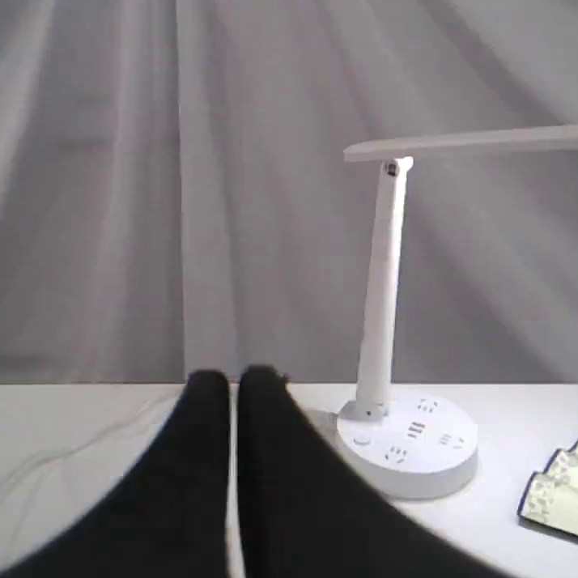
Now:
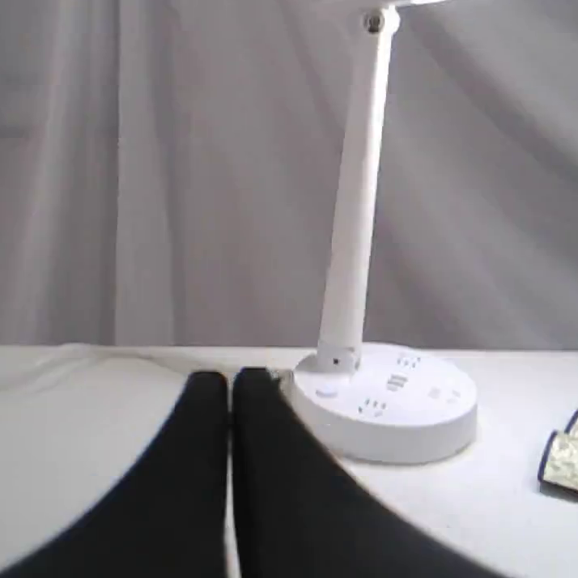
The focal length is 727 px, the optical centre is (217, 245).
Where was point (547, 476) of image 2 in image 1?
[524, 512]
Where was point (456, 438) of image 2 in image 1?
[459, 478]
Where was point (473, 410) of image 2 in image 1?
[473, 455]
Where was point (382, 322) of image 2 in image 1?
[422, 304]
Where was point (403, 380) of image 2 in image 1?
[421, 427]
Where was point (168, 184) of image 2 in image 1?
[226, 190]
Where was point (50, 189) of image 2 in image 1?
[122, 196]
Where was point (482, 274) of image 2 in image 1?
[516, 259]
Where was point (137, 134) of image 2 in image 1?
[196, 146]
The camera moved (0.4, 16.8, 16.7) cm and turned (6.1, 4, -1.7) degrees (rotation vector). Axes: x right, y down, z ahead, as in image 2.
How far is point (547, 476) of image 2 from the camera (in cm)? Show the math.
In image 1: (524, 512)
Lens distortion: small
Without the rotation = (524, 512) rotated by (-6.1, -4, 1.7) degrees = (469, 604)
Disparity in y = 604 − 476 = 128 px
Pixels from centre = 604 − 245 = 359 px
Depth = (focal length × move down − pixels from centre × move ahead) / disparity = (727 × 16.8 − 359 × 16.7) / 128 = (12213.6 − 5995.3) / 128 = 6218.3 / 128 = 48.6 cm
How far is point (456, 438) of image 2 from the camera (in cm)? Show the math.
In image 1: (459, 478)
Lens distortion: small
Without the rotation = (459, 478) rotated by (-6.1, -4, 1.7) degrees = (404, 567)
Disparity in y = 567 − 438 = 129 px
Pixels from centre = 567 − 245 = 322 px
Depth = (focal length × move down − pixels from centre × move ahead) / disparity = (727 × 16.8 − 322 × 16.7) / 129 = (12213.6 − 5377.4) / 129 = 6836.2 / 129 = 53.0 cm
